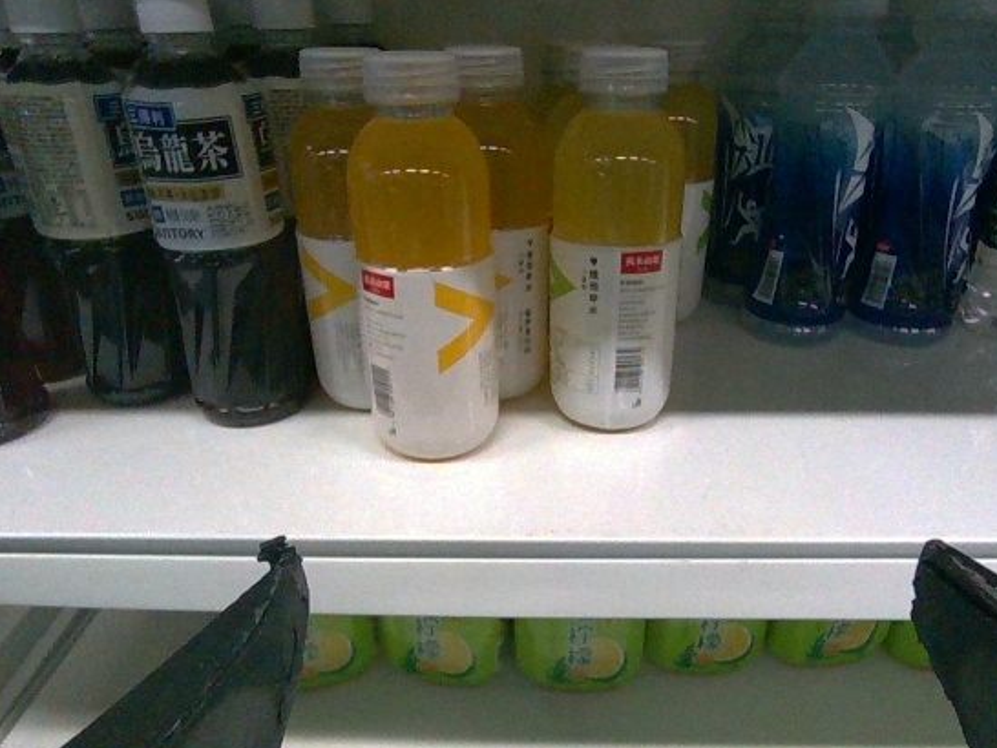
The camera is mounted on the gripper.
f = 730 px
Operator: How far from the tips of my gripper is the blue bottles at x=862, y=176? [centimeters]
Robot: 44
